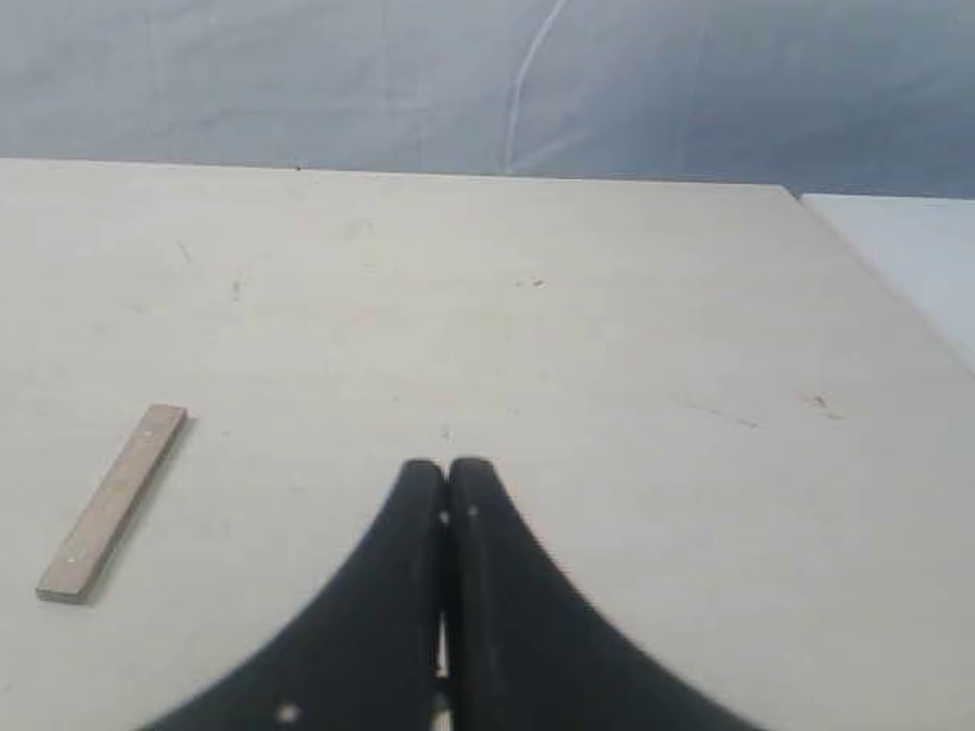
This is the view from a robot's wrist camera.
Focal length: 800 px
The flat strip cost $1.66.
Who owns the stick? I can't tell from the photo who owns the stick.
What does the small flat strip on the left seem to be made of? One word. Wood
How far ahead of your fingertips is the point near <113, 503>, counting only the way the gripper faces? In the gripper's forward direction, the gap from the tips to the point near <113, 503> measures 201 mm.
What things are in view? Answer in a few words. Flat stick, pale tabletop, dark gripper, grey backdrop
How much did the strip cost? The strip cost $1.66.
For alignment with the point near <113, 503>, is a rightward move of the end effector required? No
